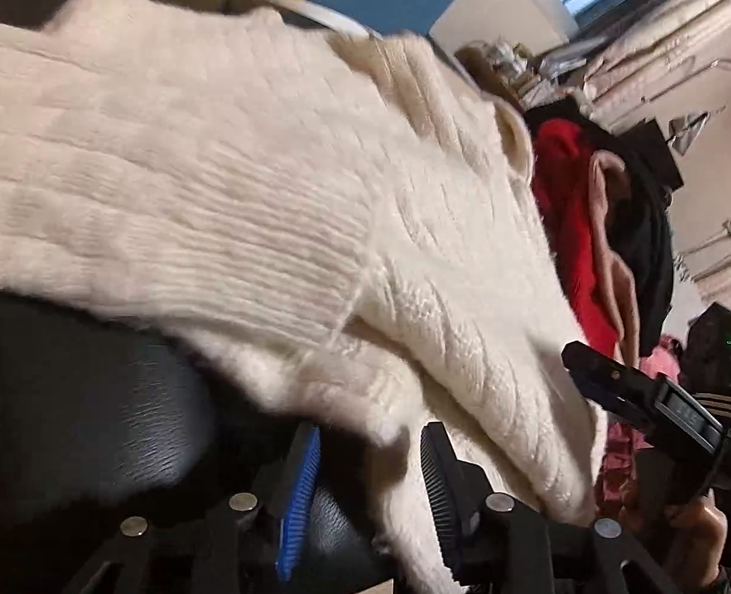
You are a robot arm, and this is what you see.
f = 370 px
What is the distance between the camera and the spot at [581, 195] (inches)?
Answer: The camera is 15.0 inches from the spot at [581, 195].
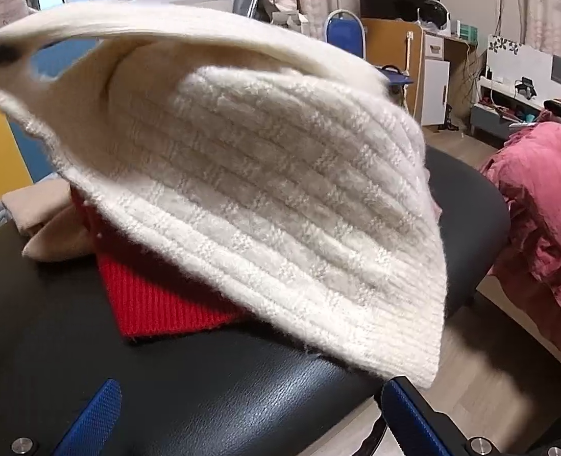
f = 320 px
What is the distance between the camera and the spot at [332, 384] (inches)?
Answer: The camera is 7.4 inches from the spot at [332, 384].
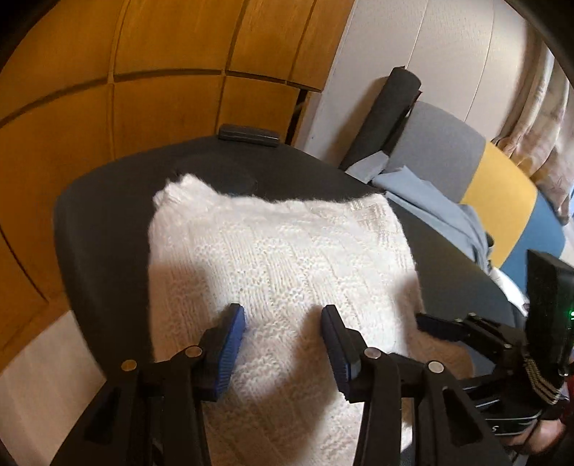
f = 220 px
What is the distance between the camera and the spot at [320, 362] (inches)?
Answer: The camera is 3.8 inches from the spot at [320, 362].
